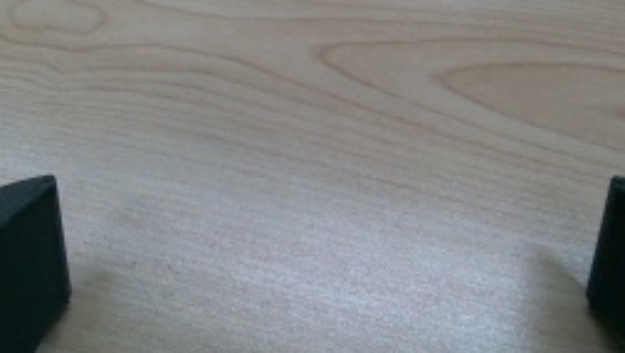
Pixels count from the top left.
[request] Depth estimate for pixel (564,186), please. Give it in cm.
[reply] Roughly 11.2 cm.
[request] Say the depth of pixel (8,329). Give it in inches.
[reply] About 2.7 in.
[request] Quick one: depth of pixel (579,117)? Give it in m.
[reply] About 0.121 m.
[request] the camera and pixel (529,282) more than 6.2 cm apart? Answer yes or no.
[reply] yes
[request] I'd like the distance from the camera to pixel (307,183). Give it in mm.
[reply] I'd say 109 mm.
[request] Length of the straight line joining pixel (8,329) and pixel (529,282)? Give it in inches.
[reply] They're about 3.4 in apart.
